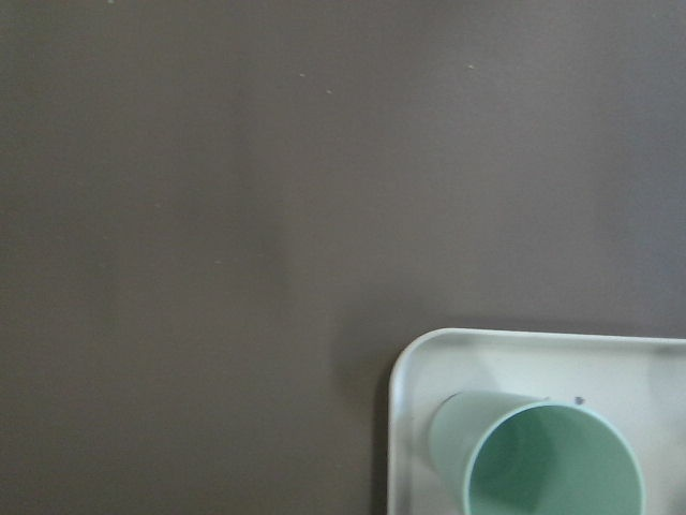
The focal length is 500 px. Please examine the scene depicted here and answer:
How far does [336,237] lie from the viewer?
28.0cm

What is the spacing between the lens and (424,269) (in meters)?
0.285

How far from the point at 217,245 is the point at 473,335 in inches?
5.92

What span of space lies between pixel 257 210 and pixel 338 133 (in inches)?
2.50

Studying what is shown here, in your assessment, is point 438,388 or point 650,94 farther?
point 650,94

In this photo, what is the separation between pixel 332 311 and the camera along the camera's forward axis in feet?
0.910

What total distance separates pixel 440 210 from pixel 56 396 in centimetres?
22.9

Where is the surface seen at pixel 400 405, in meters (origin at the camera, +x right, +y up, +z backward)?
(0.031, -0.080, -0.276)

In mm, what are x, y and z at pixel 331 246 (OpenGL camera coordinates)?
(-7, 8, -280)

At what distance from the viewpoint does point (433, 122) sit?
0.291m

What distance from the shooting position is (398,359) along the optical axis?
270 mm

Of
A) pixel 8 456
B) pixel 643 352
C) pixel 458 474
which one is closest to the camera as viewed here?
pixel 458 474

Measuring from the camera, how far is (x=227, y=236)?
273 mm

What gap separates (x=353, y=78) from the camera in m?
0.287

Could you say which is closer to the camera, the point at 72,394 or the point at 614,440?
the point at 614,440

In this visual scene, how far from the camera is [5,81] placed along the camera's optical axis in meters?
0.263

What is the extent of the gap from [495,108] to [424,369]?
15.9cm

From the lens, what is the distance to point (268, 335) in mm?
272

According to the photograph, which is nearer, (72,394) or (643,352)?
(72,394)

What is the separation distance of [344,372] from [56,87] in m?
0.219

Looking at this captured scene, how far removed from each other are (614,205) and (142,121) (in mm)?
279

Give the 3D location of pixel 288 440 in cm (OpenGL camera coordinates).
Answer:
(-3.0, -9.7, -27.0)

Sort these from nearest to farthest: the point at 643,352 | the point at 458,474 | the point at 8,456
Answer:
the point at 458,474
the point at 8,456
the point at 643,352
